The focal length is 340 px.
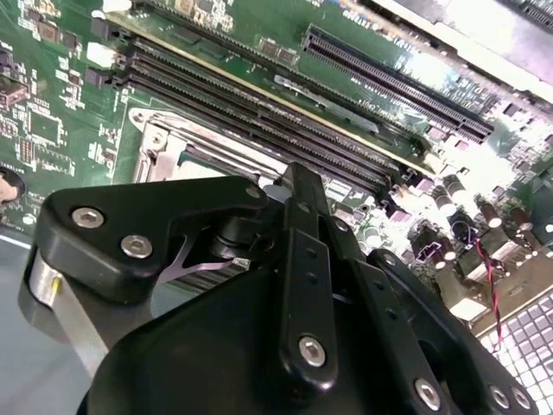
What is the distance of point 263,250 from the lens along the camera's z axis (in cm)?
11.1

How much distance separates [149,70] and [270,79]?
2.29 inches

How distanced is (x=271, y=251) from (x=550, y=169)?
0.151 meters

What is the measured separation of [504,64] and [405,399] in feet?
0.243

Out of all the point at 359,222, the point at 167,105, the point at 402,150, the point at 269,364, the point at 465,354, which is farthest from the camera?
the point at 359,222

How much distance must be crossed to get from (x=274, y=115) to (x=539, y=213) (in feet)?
0.476

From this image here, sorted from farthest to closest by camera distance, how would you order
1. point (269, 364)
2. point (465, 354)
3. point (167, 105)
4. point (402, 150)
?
point (167, 105), point (402, 150), point (465, 354), point (269, 364)

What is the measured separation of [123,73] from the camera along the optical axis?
15.0cm

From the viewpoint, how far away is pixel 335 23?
137mm

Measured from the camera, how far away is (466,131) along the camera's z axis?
0.484ft

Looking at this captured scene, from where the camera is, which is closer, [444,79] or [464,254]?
[444,79]

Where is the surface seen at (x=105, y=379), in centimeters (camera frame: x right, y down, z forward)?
(-2.7, 2.8, 5.3)

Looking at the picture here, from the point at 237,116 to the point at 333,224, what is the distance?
0.074m

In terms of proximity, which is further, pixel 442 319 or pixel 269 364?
pixel 442 319

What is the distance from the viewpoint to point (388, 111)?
15.6cm

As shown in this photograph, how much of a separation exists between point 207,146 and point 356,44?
83mm

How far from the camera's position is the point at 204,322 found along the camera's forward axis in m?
0.068

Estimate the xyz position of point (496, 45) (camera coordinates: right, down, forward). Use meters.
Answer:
(0.049, -0.035, 0.075)

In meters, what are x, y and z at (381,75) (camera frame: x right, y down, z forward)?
(0.043, -0.052, 0.137)

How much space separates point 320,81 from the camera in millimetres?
152

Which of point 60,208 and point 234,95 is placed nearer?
point 60,208

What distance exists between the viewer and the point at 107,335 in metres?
0.066

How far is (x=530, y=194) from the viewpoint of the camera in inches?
6.89
